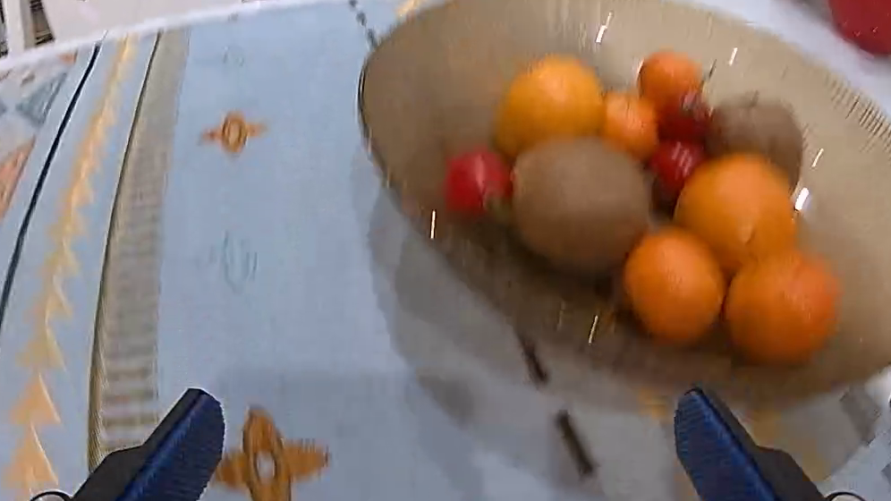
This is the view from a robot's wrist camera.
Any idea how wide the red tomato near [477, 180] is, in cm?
2.7 centimeters
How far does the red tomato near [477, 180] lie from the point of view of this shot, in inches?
8.6 inches
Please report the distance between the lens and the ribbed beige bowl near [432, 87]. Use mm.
257 millimeters
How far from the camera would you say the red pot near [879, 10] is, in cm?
47.1 centimeters
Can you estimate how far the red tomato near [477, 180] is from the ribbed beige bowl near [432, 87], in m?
0.065 meters
